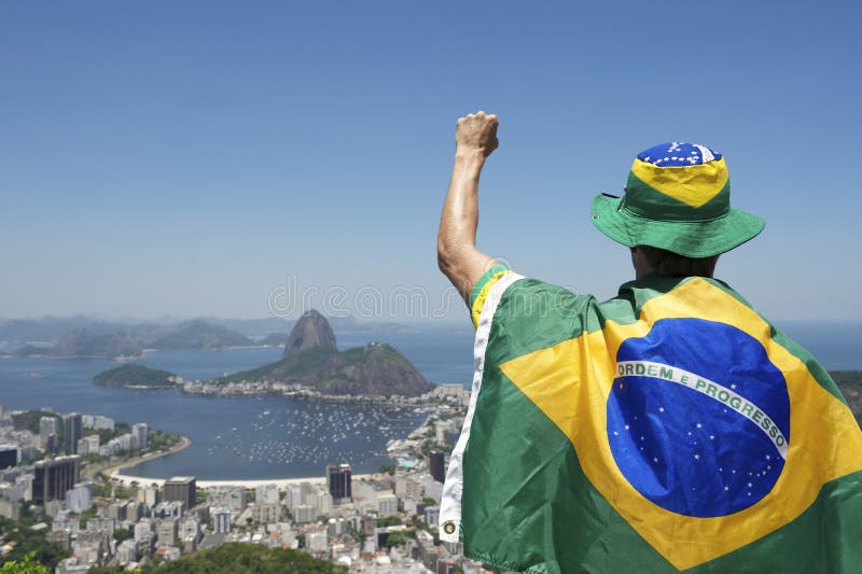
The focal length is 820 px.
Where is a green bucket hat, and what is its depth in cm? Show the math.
Position in the image: (676, 205)
Endpoints: (596, 196), (764, 222)
Span in the image = sqrt((764 - 596)**2 + (222 - 196)**2) = 170 px
Actual span ~ 32.0 cm
Distance from the camera = focal length * actual span / span in the image = 820 * 32.0 / 170 = 154.4 cm
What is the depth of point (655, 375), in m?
1.43
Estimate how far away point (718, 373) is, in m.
1.42
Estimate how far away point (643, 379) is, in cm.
143.4
